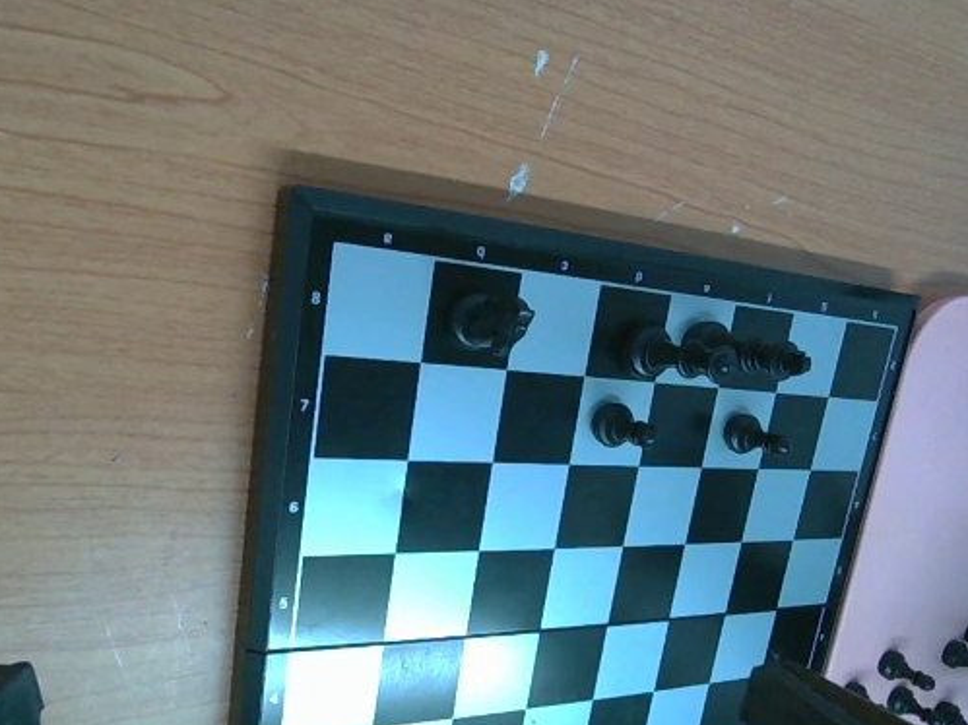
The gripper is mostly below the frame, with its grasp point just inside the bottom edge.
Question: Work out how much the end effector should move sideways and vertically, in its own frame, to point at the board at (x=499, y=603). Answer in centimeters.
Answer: The in-plane displacement from the gripper axis to the board at (x=499, y=603) amounts to 3.9 cm right and 9.6 cm down.

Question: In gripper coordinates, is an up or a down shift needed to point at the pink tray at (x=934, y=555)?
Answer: For pointing at the pink tray at (x=934, y=555), the required vertical shift in gripper coordinates is down.

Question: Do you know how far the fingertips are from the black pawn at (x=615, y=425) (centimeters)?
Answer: About 19.2 cm.

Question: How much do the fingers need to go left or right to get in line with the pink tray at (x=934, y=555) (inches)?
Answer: 11.2 in right or so.

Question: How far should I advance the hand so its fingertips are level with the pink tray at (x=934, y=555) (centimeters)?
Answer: Close to 26.1 cm.

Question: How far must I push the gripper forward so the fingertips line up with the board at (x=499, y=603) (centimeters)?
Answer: Close to 14.9 cm.

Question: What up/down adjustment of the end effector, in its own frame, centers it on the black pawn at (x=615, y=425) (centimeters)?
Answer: The up/down offset of the black pawn at (x=615, y=425) from the tool axis, in the gripper frame, is 3.6 cm down.

